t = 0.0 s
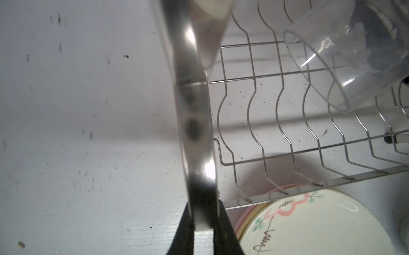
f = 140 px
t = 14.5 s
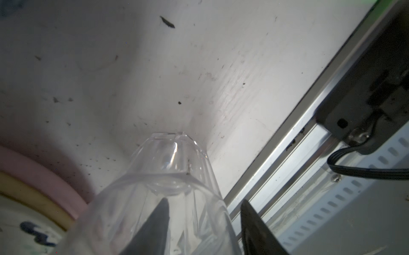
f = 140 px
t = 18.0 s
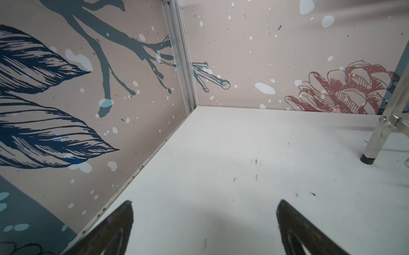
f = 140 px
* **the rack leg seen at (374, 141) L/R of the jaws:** Right
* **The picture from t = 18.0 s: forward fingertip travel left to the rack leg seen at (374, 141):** 13cm
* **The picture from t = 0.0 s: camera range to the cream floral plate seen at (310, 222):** 17cm
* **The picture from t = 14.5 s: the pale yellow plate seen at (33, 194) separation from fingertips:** 10cm
